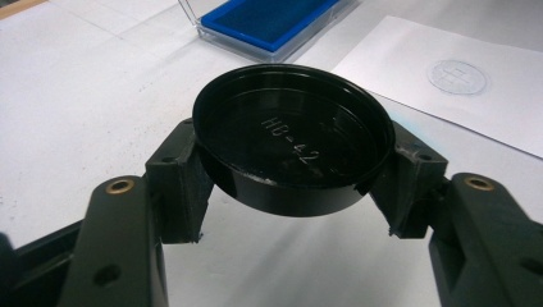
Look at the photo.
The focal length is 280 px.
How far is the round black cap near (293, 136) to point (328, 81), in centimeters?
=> 2.7
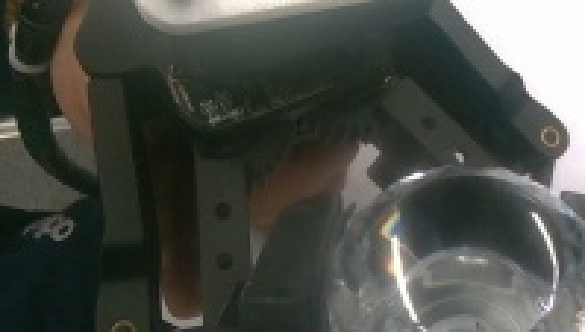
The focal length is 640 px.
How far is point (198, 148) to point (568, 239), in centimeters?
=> 8.1
